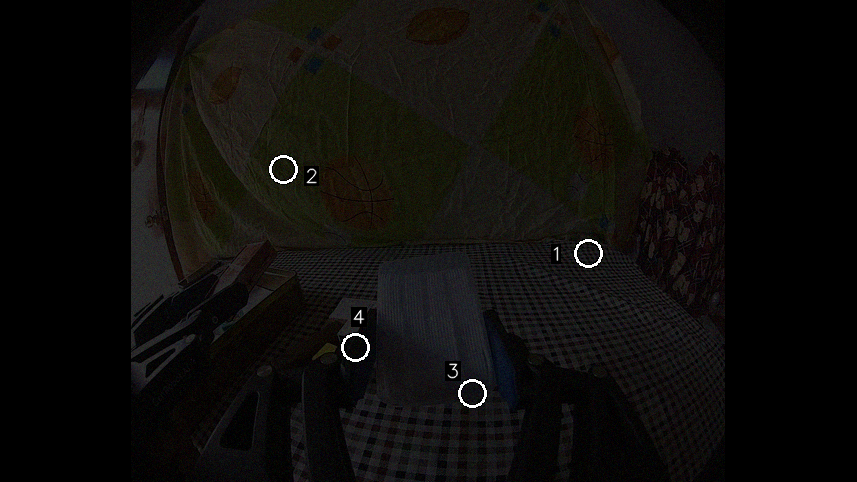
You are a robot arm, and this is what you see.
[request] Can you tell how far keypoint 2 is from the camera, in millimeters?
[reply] 390
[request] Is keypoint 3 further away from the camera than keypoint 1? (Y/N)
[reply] N
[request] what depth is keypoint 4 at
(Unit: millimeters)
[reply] 82
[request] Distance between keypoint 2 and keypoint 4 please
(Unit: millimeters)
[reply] 473
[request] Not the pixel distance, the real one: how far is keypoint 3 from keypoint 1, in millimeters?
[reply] 433
